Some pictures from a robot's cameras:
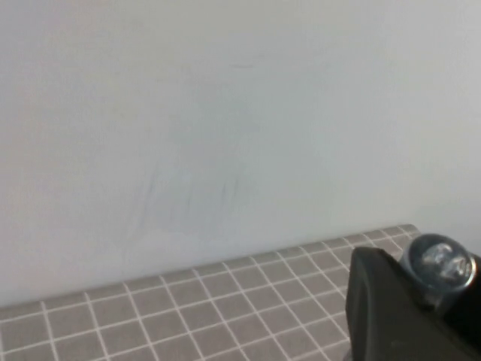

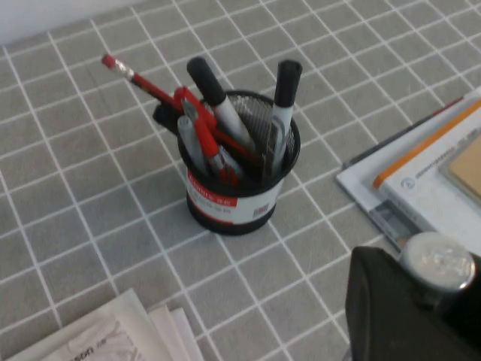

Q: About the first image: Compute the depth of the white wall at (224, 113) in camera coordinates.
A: 513 mm.
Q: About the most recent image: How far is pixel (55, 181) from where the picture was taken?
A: 411 mm.
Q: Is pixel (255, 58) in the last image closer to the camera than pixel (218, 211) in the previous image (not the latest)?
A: Yes.
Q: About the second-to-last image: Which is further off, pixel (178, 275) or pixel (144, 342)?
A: Pixel (178, 275).
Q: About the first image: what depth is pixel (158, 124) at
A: 478 mm.
